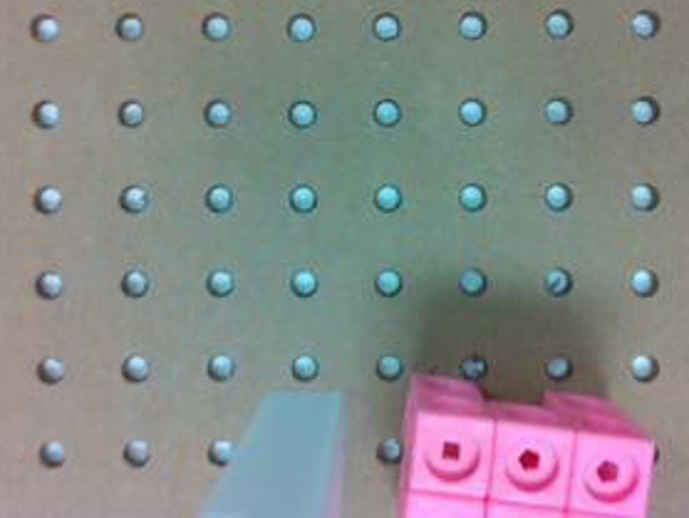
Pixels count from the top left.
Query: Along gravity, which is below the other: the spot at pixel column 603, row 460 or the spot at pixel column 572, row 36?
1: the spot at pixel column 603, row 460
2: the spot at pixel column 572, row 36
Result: 2: the spot at pixel column 572, row 36
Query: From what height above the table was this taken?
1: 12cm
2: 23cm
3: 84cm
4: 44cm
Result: 2: 23cm
